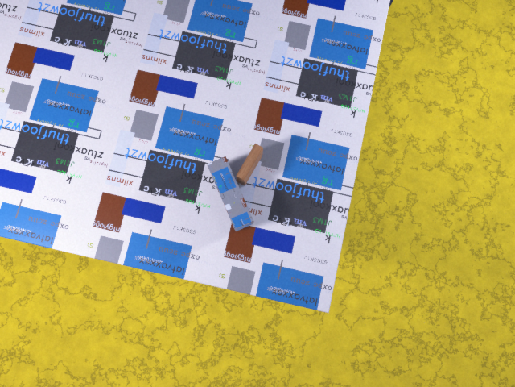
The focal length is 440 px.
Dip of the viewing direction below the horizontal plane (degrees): 81
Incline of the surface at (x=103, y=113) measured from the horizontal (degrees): 0
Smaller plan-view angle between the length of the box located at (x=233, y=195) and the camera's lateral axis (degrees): 66
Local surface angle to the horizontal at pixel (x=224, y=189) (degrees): 0
